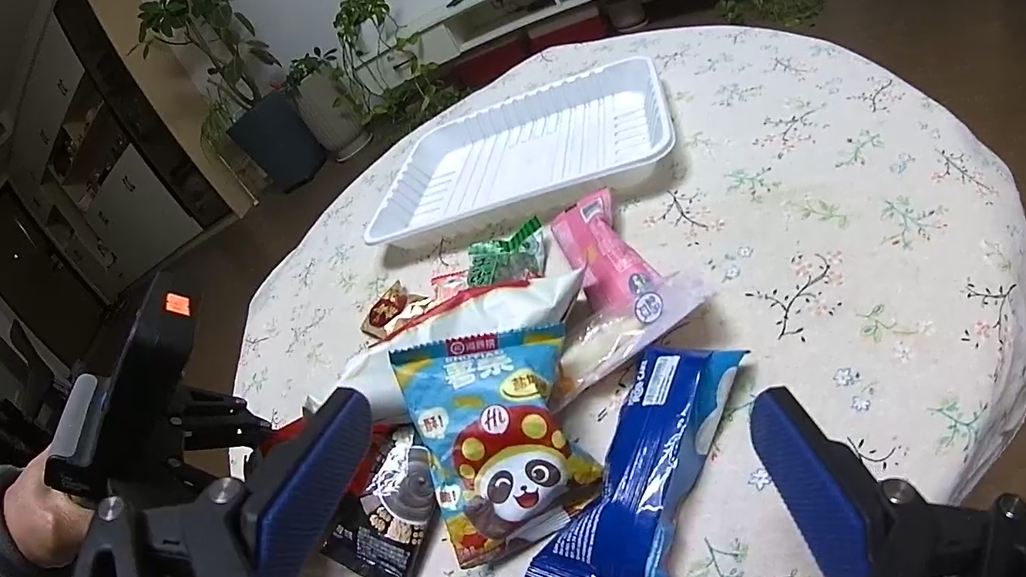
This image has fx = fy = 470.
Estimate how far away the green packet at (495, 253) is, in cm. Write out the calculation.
Actual size: about 5.5 cm
Opposite edges: (468, 258), (545, 246)
Size in the image = sqrt((545 - 468)^2 + (258 - 246)^2) = 78 px
Distance from the camera = focal length * actual size / size in the image = 470 * 5.5 / 78 = 33.1 cm
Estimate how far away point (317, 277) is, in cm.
44.7
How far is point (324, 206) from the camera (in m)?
2.025
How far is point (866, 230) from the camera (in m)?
0.226
